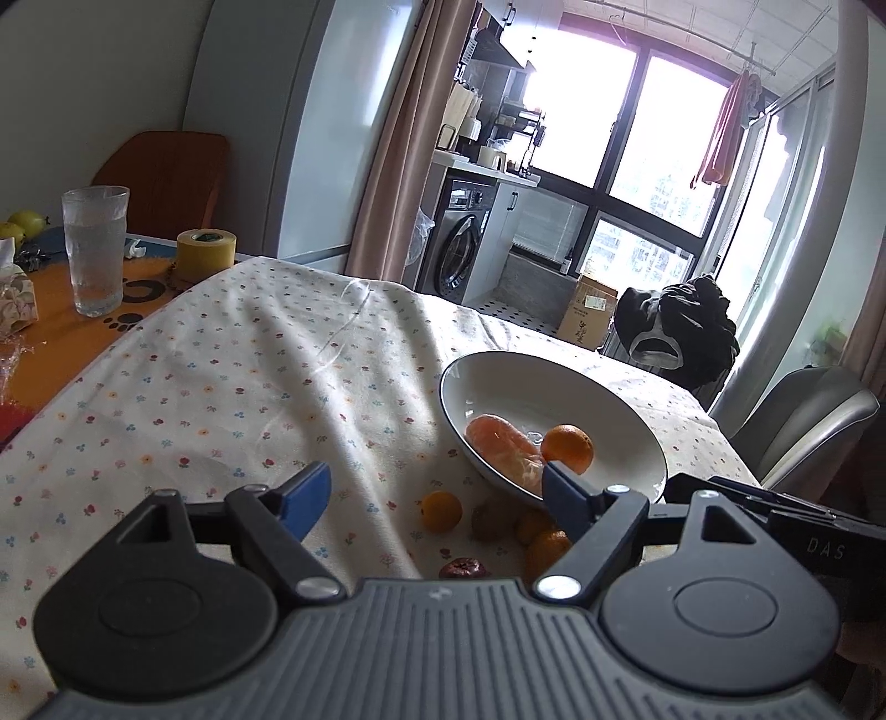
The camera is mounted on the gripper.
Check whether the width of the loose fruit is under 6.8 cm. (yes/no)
Yes
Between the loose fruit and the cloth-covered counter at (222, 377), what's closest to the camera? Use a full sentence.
The nearer to the camera, of the loose fruit and the cloth-covered counter, is the loose fruit.
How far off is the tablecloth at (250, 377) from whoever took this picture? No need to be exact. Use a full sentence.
The tablecloth has a depth from the camera of 31 cm.
